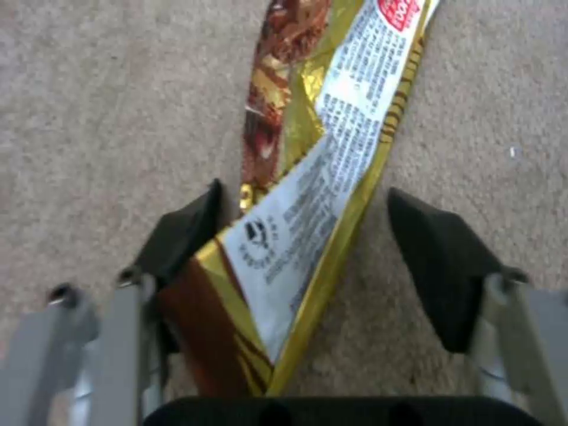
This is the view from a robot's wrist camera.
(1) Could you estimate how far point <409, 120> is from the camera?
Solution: 159 millimetres
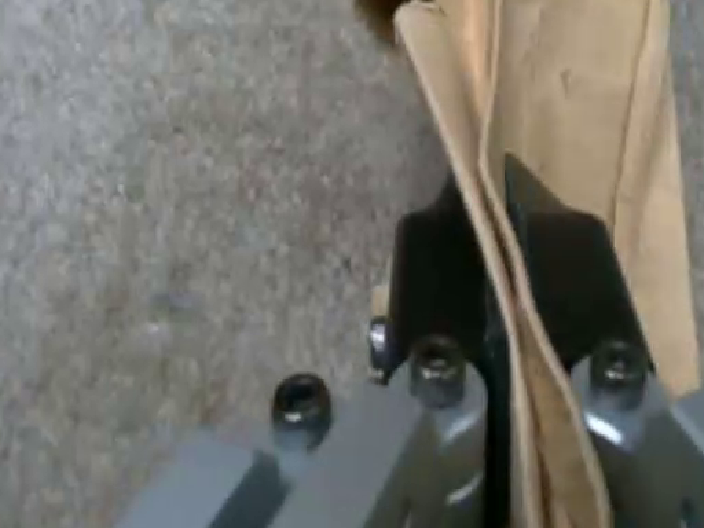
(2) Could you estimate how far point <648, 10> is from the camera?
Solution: 161 millimetres
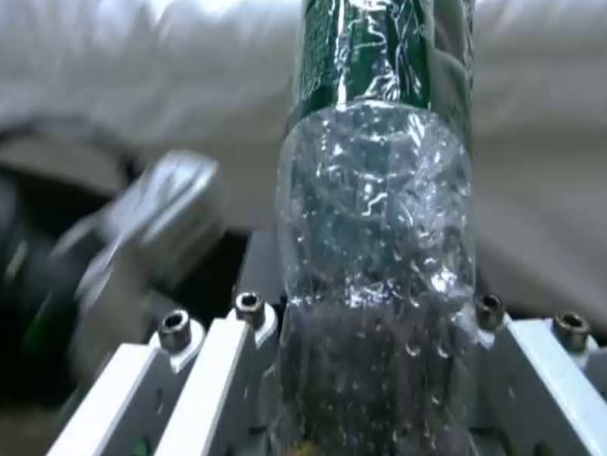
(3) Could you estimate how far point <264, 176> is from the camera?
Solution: 315 millimetres
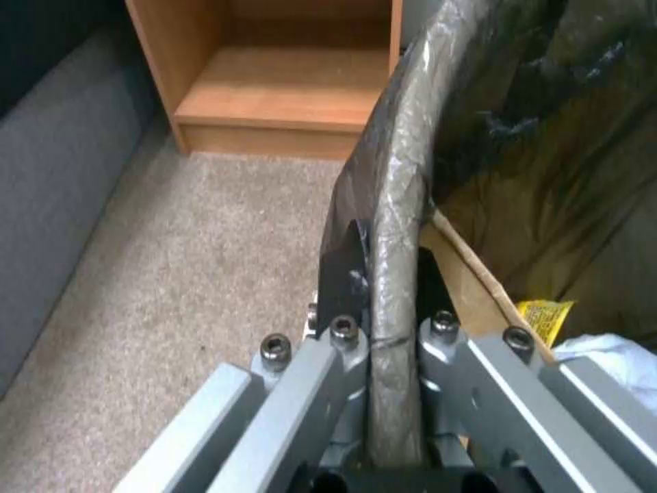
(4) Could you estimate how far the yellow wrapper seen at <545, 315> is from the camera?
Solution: 242 millimetres
